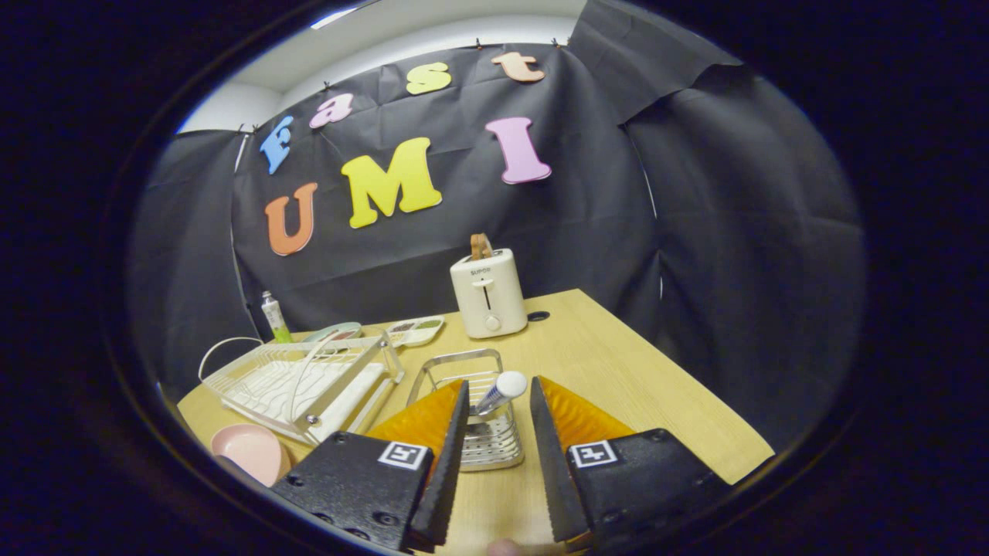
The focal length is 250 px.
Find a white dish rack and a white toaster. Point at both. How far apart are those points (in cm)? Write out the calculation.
White dish rack: at (304, 384), depth ≈ 29.1 cm
White toaster: at (485, 276), depth ≈ 41.8 cm
Difference in the image plane ≈ 38.4 cm
Depth difference = 41.8 - 29.1 = 12.7 cm
Distance = sqrt(difference in the image plane^2 + depth difference^2) = sqrt(38.4^2 + 12.7^2) = 40.4 cm
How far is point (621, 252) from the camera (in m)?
0.73
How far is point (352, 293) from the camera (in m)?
0.73
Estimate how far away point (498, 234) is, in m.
0.72
